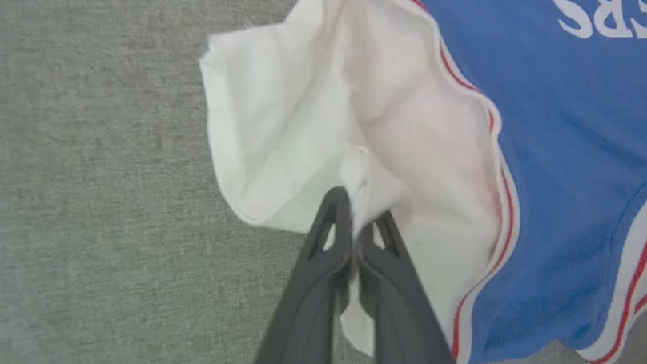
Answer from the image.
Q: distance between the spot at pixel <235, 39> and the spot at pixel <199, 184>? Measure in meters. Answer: 0.047 m
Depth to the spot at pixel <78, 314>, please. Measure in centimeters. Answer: 12.1 cm
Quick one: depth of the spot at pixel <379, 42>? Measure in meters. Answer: 0.129 m
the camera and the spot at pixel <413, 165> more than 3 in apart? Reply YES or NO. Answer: YES
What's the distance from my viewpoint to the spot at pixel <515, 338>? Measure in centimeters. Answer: 15.2 cm
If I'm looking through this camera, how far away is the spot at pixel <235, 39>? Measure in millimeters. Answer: 114 mm
